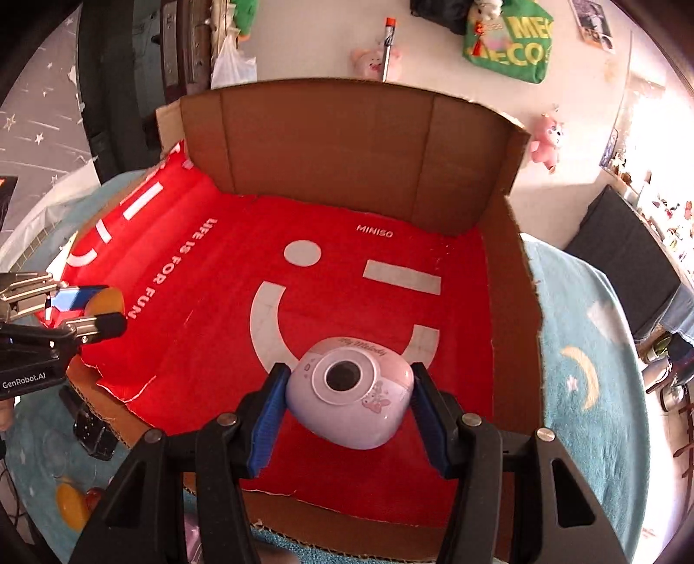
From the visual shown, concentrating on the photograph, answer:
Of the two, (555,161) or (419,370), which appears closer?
(419,370)

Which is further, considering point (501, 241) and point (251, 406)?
point (501, 241)

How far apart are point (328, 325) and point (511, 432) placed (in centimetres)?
13.4

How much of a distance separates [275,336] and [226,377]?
4.3 centimetres

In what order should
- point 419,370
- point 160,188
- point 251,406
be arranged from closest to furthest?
point 251,406 → point 419,370 → point 160,188

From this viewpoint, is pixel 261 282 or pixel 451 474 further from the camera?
pixel 261 282

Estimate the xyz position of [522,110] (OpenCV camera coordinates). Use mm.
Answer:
(693, -758, 678)

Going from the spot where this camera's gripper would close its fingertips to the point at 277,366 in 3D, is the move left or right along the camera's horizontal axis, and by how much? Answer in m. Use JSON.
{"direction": "left", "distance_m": 0.031}

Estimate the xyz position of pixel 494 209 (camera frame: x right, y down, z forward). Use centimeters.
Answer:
(12.4, -7.7, 19.0)

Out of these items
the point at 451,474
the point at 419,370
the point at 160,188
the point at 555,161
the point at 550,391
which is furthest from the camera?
the point at 555,161

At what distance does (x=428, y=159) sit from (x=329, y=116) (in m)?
0.094

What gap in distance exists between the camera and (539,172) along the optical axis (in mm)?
841

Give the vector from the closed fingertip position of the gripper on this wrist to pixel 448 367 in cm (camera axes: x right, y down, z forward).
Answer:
(6.6, 0.7, 3.5)

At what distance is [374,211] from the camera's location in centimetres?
25.7

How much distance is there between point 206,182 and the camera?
26.7 cm

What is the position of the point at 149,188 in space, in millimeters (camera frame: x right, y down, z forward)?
(-219, -125, 215)

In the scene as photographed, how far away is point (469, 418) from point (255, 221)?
25.0 cm

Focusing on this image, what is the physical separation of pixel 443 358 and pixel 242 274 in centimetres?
16.6

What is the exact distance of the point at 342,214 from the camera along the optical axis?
26.0cm

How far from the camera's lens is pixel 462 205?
22.0 centimetres

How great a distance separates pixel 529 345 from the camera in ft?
0.338

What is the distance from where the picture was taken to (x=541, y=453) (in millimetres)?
52

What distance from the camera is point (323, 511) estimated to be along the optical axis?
0.101 meters

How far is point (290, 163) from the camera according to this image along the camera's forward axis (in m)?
0.239

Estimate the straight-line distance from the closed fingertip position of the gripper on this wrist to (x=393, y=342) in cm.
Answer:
5.7

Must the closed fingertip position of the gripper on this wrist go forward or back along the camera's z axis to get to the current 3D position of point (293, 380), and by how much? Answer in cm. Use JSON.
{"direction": "back", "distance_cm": 2.6}

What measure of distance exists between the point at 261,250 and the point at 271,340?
9.1 centimetres
